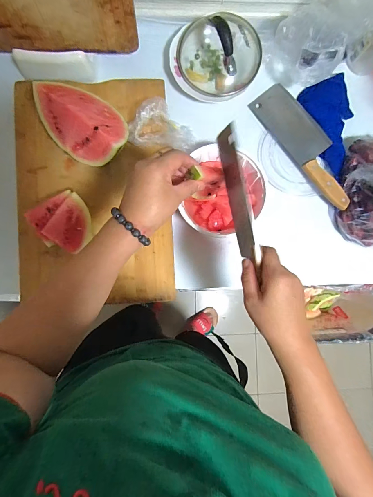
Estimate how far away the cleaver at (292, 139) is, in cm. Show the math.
Opposite edges: (260, 95), (349, 202)
Real size: about 28.7 cm
Apparent size = sqrt((349 - 260)^2 + (202 - 95)^2) = 139 px
Focal length: about 270 px
Depth = focal length * real size / apparent size = 270 * 28.7 / 139 = 55.7 cm
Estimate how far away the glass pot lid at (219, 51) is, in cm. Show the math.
Opposite edges: (219, 12), (219, 101)
Real size: about 17.1 cm
Apparent size = 101 - 12 = 89 px
Depth = focal length * real size / apparent size = 270 * 17.1 / 89 = 51.9 cm
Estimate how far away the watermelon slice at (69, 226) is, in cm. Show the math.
Opposite edges: (84, 202), (53, 244)
Real size: about 9.7 cm
Apparent size = sqrt((84 - 53)^2 + (244 - 202)^2) = 52 px
Depth = focal length * real size / apparent size = 270 * 9.7 / 52 = 50.4 cm
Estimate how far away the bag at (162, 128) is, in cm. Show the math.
Opposite edges: (128, 138), (194, 138)
Real size: about 12.8 cm
Apparent size = 194 - 128 = 66 px
Depth = focal length * real size / apparent size = 270 * 12.8 / 66 = 52.4 cm
